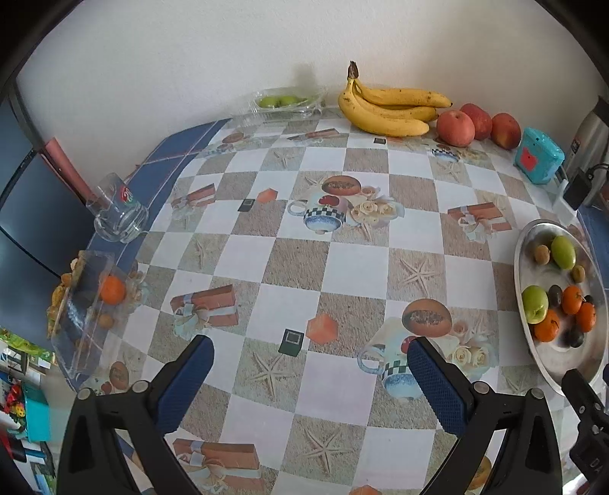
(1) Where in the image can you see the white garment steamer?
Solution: There isn't a white garment steamer in this view.
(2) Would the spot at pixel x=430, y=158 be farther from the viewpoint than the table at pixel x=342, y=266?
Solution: yes
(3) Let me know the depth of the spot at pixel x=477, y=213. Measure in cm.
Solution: around 24.5 centimeters
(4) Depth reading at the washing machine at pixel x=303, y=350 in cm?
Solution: I can't see the washing machine here.
